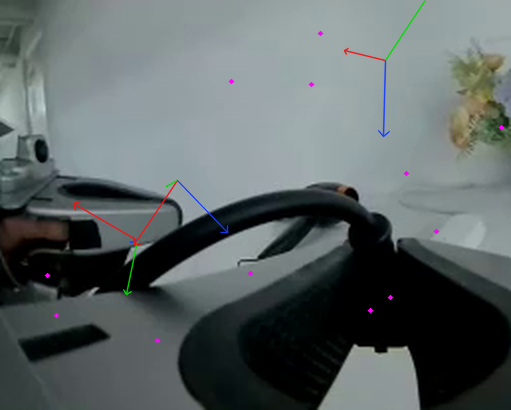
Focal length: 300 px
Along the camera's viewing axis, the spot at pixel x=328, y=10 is 26 inches out.
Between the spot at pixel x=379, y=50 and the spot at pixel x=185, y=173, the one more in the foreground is the spot at pixel x=379, y=50.
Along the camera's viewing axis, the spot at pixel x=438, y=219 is 20 inches out.
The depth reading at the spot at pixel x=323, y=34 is 27 inches.
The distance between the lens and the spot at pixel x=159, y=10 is 45 inches.
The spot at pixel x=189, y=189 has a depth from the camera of 50 inches.
